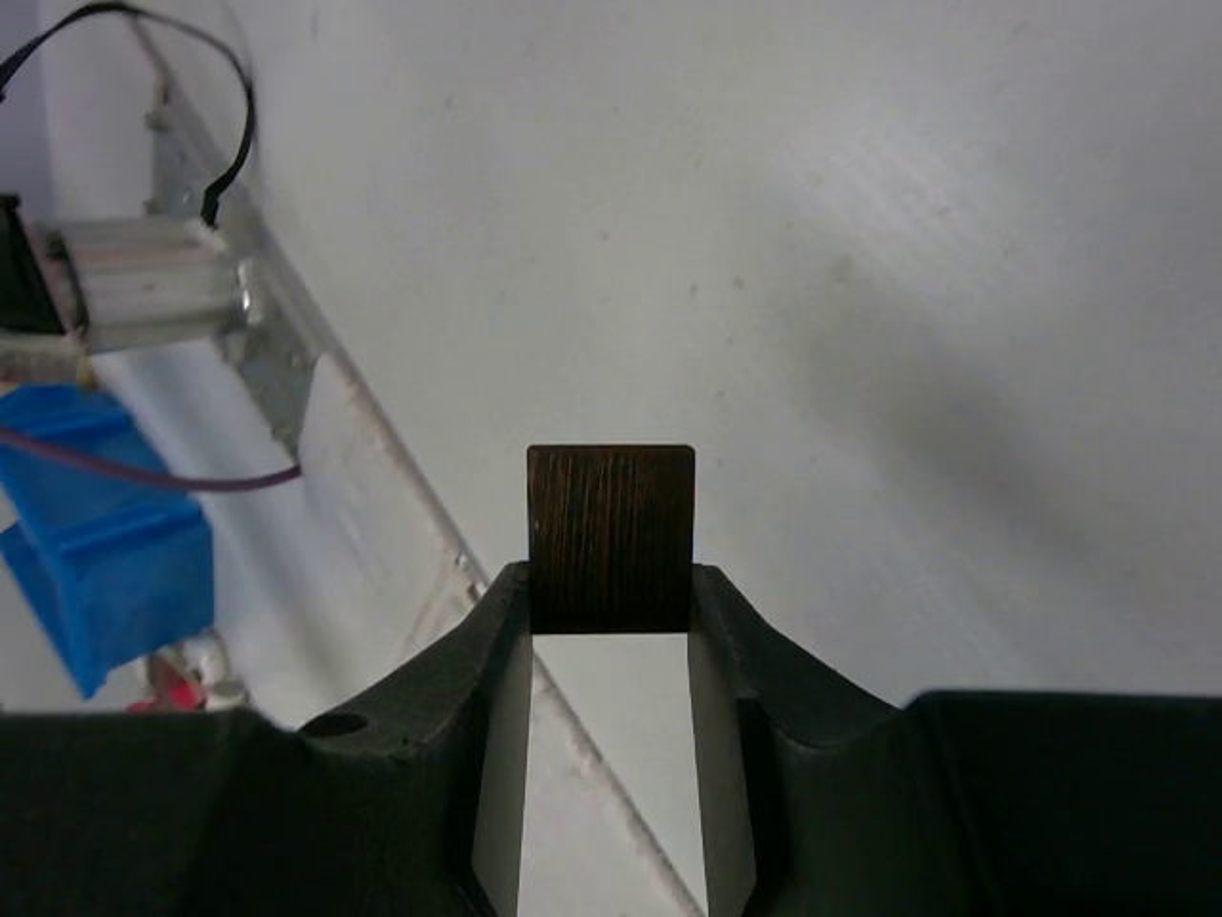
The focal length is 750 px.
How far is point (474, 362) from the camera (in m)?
0.289
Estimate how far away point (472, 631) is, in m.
0.104
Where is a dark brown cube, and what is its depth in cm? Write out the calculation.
Position in the image: (613, 507)
Endpoints: (611, 446), (611, 631)
Size in pixels = 631 - 446 = 185 px
Actual size: about 3.3 cm
Depth = focal length * actual size / size in pixels = 750 * 3.3 / 185 = 13.4 cm
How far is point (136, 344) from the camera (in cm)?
35.2
